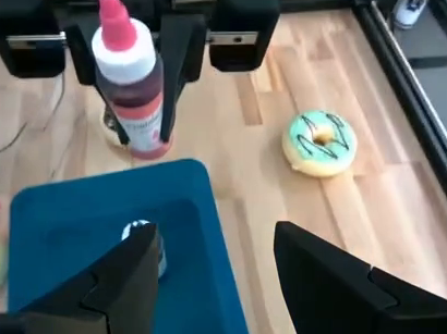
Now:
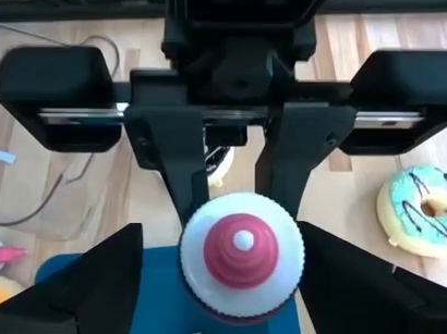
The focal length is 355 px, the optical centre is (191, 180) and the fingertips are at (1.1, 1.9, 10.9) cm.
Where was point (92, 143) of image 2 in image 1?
[45, 70]
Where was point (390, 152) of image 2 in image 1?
[247, 70]
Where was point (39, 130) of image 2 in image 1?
[7, 56]
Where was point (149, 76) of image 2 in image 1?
[80, 6]
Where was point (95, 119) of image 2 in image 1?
[46, 42]
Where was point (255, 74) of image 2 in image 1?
[145, 0]
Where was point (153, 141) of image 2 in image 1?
[85, 48]
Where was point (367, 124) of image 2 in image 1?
[223, 41]
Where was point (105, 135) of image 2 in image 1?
[54, 65]
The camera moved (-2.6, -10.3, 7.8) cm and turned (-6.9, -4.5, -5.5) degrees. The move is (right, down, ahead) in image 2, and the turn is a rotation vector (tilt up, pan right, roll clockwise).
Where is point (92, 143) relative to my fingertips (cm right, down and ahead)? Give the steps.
Match in image 1: (45, 70)
Lens distortion: small
With the camera's turn undone = (45, 70) rotated by (6.9, 4.5, 5.5) degrees = (84, 12)
Disparity in y = 12 − 143 = -131 px
Pixels from centre = 12 − 180 = -168 px
Depth = (focal length × move down − pixels from centre × move ahead) / disparity = (355 × (-10.3) − (-168) × 7.8) / (-131) = (-3656.5 − (-1310.4)) / (-131) = -2346.1 / (-131) = 17.9 cm
Right of the camera = (x − centre x) × depth / focal length = (92 − 191) × 17.9 / 355 = -5.0 cm
Down from the camera = (y − centre y) × depth / focal length = (143 − 180) × 17.9 / 355 = -1.9 cm
From the fingertips = (right, down, depth) − fingertips = (-5.0, -1.9, 17.9) − (1.1, 1.9, 10.9) = (-6.1, -3.8, 7.0) cm
If I closed now, would that point be between the fingertips? no
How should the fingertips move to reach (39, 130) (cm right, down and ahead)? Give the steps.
Match in image 1: (7, 56)
Lens distortion: small
With the camera's turn undone = (7, 56) rotated by (6.9, 4.5, 5.5) degrees = (47, -5)
Disparity in y = -5 − 130 = -135 px
Pixels from centre = -5 − 180 = -185 px
Depth = (focal length × move down − pixels from centre × move ahead) / disparity = (355 × (-10.3) − (-185) × 7.8) / (-135) = (-3656.5 − (-1443)) / (-135) = -2213.5 / (-135) = 16.4 cm
Right of the camera = (x − centre x) × depth / focal length = (39 − 191) × 16.4 / 355 = -7.0 cm
Down from the camera = (y − centre y) × depth / focal length = (130 − 180) × 16.4 / 355 = -2.3 cm
From the fingertips = (right, down, depth) − fingertips = (-7.0, -2.3, 16.4) − (1.1, 1.9, 10.9) = (-8.1, -4.2, 5.5) cm
If I closed now, would that point be between the fingertips? no
